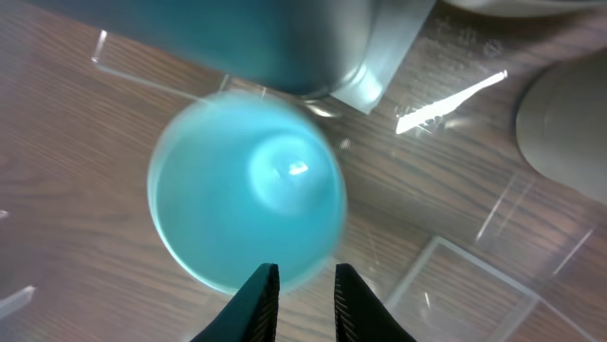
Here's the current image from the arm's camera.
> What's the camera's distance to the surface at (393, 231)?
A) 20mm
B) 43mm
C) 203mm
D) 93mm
C) 203mm
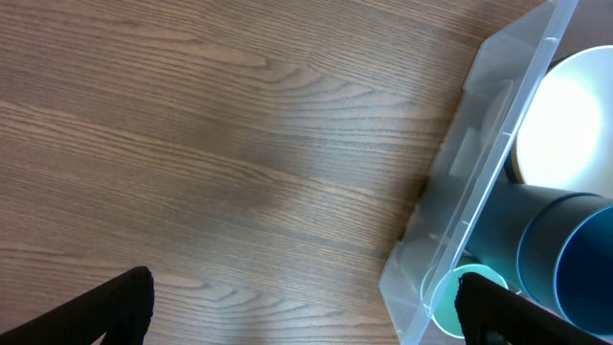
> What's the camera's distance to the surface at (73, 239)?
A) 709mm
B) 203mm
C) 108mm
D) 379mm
D) 379mm
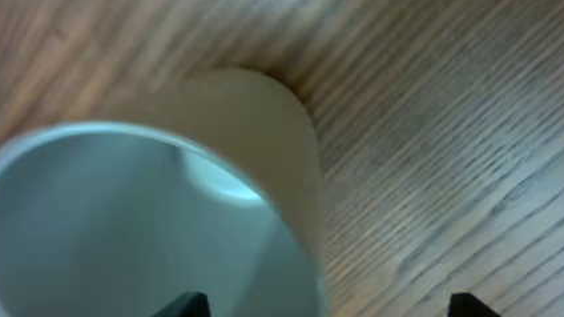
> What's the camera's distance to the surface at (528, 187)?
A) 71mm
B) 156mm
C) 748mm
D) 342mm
B) 156mm
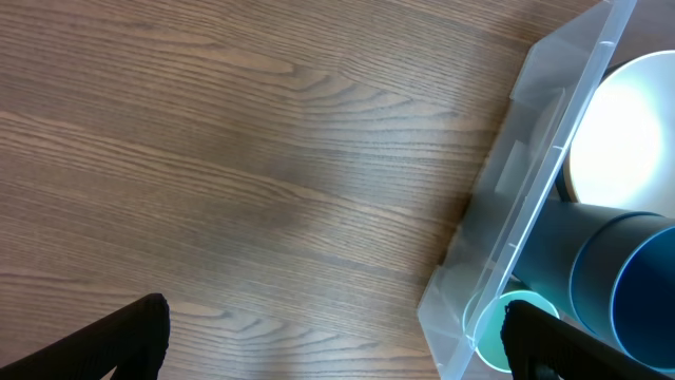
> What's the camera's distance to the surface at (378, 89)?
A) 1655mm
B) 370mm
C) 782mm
B) 370mm
